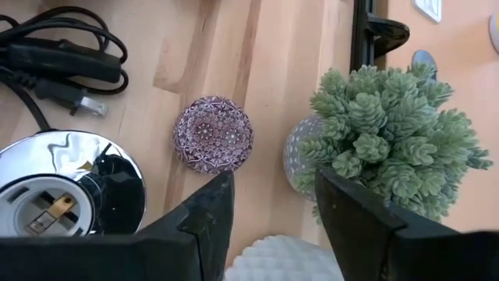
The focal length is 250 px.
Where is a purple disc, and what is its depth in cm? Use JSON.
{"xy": [212, 133], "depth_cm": 19.3}
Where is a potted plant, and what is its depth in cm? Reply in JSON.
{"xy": [382, 133], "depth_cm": 16.7}
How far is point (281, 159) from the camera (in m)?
0.264
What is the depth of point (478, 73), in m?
0.508
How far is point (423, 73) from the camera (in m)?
0.185
